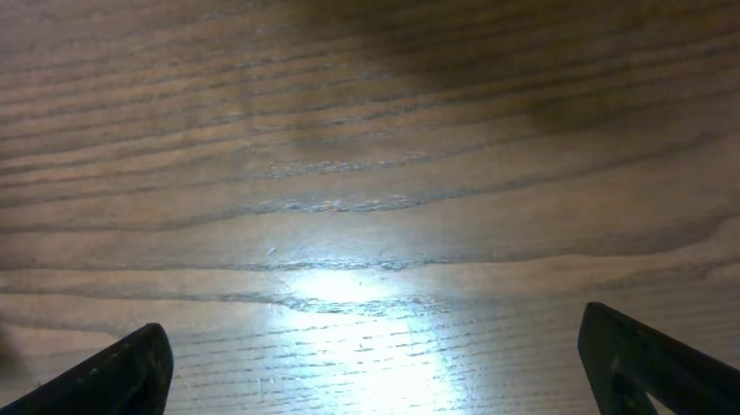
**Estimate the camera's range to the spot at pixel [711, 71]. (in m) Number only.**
0.143

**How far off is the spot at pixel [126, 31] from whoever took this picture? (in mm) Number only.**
150

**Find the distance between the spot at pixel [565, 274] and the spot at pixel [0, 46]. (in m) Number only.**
0.241

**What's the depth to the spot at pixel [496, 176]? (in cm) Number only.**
15.6

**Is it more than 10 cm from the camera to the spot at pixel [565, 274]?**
Yep

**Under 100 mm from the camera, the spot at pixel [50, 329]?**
Nope

